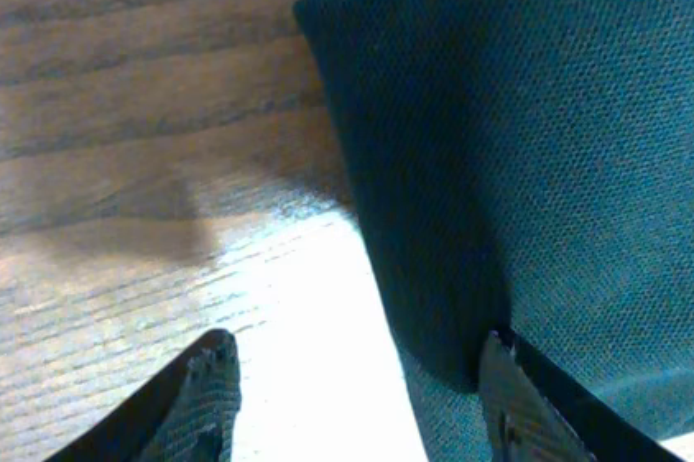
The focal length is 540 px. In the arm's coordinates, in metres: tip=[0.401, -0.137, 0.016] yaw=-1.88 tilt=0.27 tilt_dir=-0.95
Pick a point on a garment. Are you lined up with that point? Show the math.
Garment: at (599, 61)
Going straight down, the gripper lands at: (338, 288)
Gap right in the picture ≈ 0.041 m
Gap up in the picture ≈ 0.051 m
Picture right, in the arm's axes = (cos(yaw), sin(yaw)) = (cos(-1.88), sin(-1.88)) = (-0.304, -0.953)
Picture up, in the arm's axes = (-sin(yaw), cos(yaw)) = (0.953, -0.304)
Move = gap right × picture right + gap up × picture up = 0.041 × (-0.304, -0.953) + 0.051 × (0.953, -0.304) = (0.036, -0.055) m
Goal = tip + move = (0.401, -0.137) + (0.036, -0.055) = (0.437, -0.192) m
Distance to move = √(0.036² + (-0.055)²) = 0.066 m
Lined up (within 0.02 m)? 0.066 ≥ 0.02, so no
